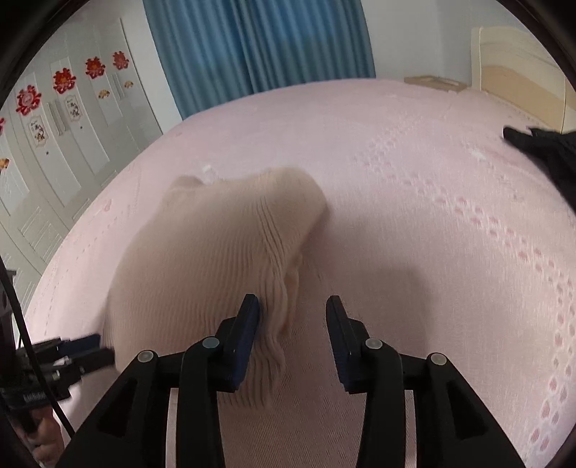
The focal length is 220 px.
<question>Compute the depth of the spot at 193,128 in camera coordinates. A rough figure will do. Answer in a sentence.</question>
<answer>The spot at 193,128 is at a depth of 33 in.</answer>
<question>Tell me the depth offset from the spot at 311,174 to the spot at 300,72. A rough figure will do. Answer in a sentence.</question>
<answer>Behind the spot at 311,174, at a greater camera distance, sits the spot at 300,72, by 46 in.</answer>
<question>What is the true 3D distance from the spot at 147,98 to the spot at 341,360? A rough figure will do. Answer in a sentence.</question>
<answer>Measured point to point, the spot at 147,98 and the spot at 341,360 are 105 in apart.</answer>
<question>The spot at 147,98 and the spot at 378,93: which is further from the camera? Answer in a sentence.</question>
<answer>Checking the spot at 147,98 against the spot at 378,93, the farther from the camera turns out to be the spot at 147,98.</answer>
<question>Depth to the spot at 181,80, please. A rough figure will do. Answer in a sentence.</question>
<answer>The distance from the camera to the spot at 181,80 is 57 in.</answer>
<question>How far is the spot at 341,360 from me, looking through this camera? A rough figure will do. Answer in a sentence.</question>
<answer>From the lens, the spot at 341,360 is about 3 in away.</answer>
<question>Measure the straight-line distance from the spot at 300,72 to the spot at 378,93. A rough figure will do. Answer in a sentence.</question>
<answer>The distance of the spot at 300,72 from the spot at 378,93 is about 48 in.</answer>
